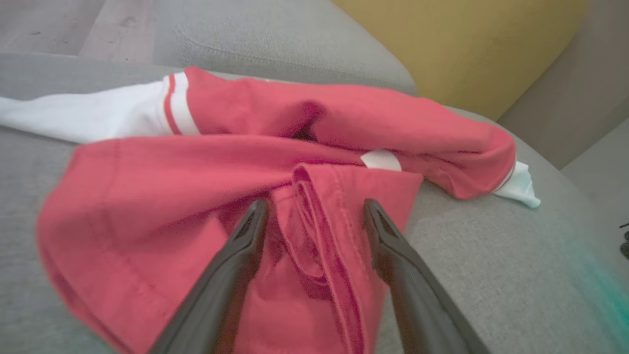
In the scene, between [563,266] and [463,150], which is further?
[563,266]

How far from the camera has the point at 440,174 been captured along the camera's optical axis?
0.631ft

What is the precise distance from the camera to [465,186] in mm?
205

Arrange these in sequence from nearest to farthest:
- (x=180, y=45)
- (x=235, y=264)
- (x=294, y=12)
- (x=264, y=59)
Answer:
(x=235, y=264) < (x=180, y=45) < (x=264, y=59) < (x=294, y=12)

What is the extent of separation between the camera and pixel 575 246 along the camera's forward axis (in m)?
0.26

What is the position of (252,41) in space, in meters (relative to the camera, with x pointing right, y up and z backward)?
(-0.106, 0.247, -0.401)

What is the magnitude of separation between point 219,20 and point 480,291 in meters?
0.50

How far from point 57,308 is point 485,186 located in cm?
28.5

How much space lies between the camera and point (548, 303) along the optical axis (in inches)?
6.95

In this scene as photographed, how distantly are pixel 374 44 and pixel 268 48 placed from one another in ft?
1.21

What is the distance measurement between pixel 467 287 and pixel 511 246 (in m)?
0.09

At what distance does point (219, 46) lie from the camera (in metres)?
0.37

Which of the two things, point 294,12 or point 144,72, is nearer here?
point 144,72

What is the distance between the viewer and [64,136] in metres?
0.12

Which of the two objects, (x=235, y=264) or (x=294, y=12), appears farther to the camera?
(x=294, y=12)

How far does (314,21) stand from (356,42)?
11.3cm

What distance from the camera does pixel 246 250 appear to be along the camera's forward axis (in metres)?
0.08

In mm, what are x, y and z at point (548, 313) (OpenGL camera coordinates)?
(174, -94, -169)

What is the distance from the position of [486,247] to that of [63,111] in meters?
0.30

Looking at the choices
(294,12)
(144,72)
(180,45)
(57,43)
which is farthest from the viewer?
(57,43)

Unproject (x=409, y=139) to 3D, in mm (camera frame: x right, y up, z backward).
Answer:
(60, 31, -154)

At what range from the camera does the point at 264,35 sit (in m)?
0.42

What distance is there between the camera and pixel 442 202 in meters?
0.20
